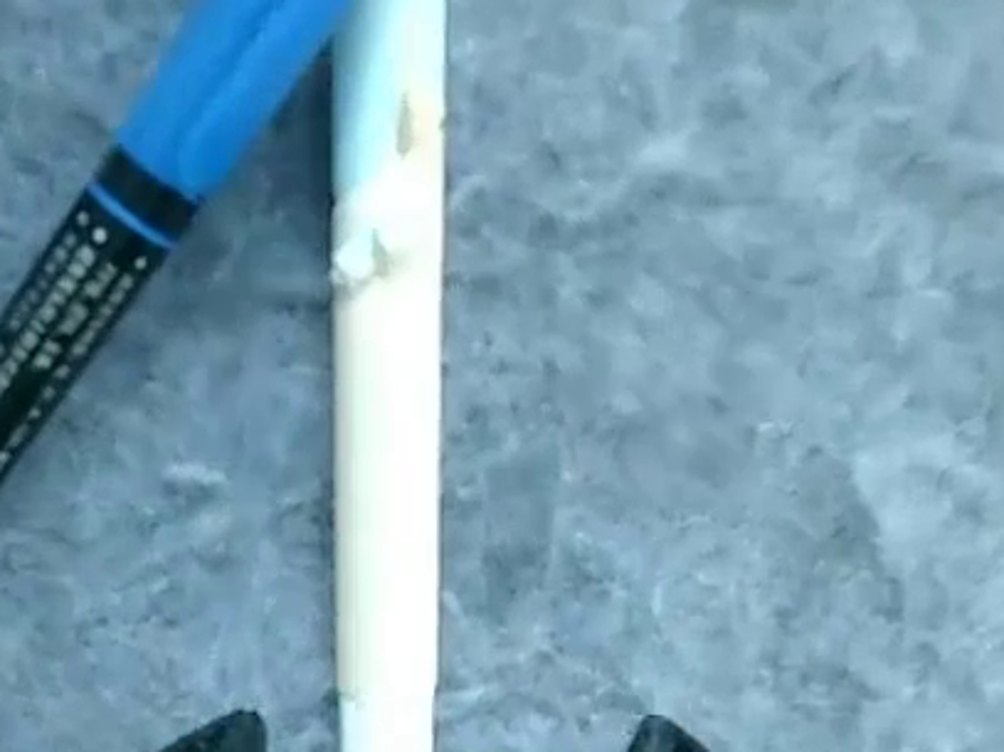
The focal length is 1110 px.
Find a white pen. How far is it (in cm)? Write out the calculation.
Pixel: (390, 50)
Opposite edges: (336, 379), (440, 379)
Apparent size = 440 - 336 = 104 px
Physical size ≈ 1.2 cm
Depth = focal length * physical size / apparent size = 1110 * 1.2 / 104 = 12.8 cm
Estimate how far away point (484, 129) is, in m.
0.127
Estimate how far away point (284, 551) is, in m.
0.137
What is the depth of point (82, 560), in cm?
13.8
